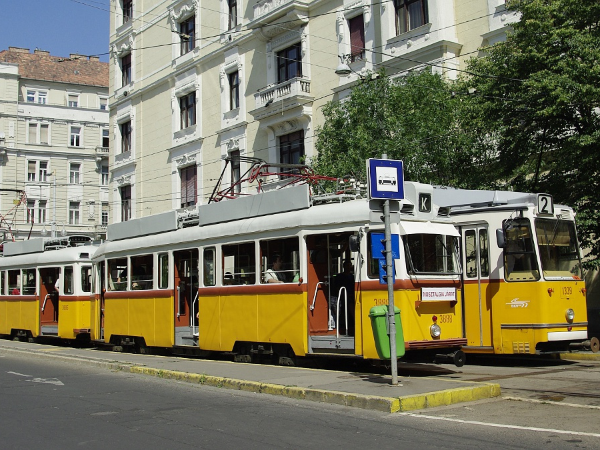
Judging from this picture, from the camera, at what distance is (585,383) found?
39.1ft

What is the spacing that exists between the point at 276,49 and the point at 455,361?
73.8 feet

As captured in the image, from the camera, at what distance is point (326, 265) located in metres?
13.4

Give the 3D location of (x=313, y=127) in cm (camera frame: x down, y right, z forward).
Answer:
(-398, 56, 3023)

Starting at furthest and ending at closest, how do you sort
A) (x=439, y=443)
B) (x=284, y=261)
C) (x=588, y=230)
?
(x=588, y=230), (x=284, y=261), (x=439, y=443)

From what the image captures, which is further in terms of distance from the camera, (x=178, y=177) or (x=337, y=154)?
(x=178, y=177)

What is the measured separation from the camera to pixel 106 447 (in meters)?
7.46

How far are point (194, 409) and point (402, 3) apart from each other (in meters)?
20.8

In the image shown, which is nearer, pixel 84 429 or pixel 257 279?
pixel 84 429

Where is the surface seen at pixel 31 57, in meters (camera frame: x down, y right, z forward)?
(-15.54, -24.97, 69.31)

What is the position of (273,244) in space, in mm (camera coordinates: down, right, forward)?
(369, -514, 14199)

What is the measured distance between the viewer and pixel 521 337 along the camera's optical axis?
13.9 meters

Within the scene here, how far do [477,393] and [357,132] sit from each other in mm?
12403

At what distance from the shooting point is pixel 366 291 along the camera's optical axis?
12.5 meters

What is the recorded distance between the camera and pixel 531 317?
13766mm

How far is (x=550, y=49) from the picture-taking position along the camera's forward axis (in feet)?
59.0

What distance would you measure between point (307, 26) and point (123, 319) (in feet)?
55.1

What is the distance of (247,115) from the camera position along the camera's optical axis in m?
33.9

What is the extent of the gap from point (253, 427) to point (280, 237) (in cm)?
598

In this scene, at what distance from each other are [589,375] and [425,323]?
3298 millimetres

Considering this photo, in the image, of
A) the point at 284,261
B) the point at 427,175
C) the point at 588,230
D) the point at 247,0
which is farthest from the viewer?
the point at 247,0

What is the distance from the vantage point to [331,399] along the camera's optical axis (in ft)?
32.6

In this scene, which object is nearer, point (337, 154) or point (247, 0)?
point (337, 154)
